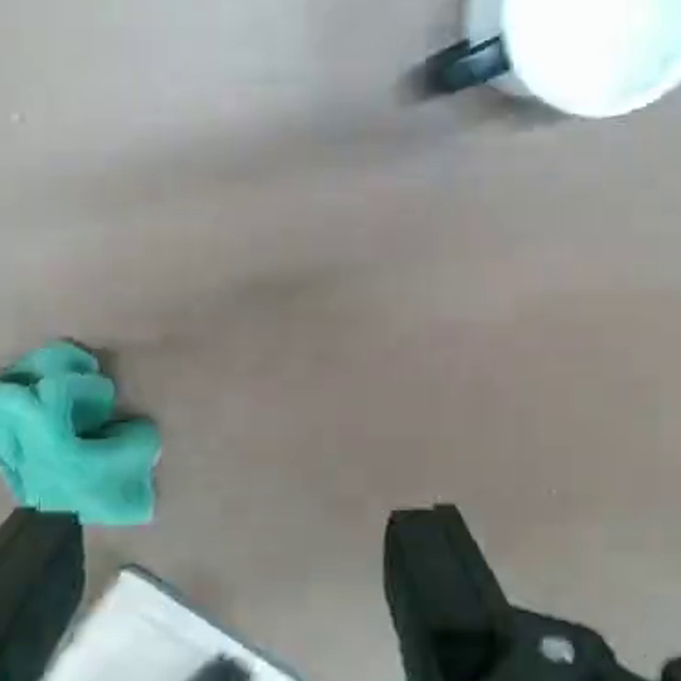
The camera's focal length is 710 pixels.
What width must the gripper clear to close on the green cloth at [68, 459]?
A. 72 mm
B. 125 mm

A.

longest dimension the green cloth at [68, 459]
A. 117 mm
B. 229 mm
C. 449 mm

A.

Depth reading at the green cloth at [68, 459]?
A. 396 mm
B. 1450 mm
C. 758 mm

A.

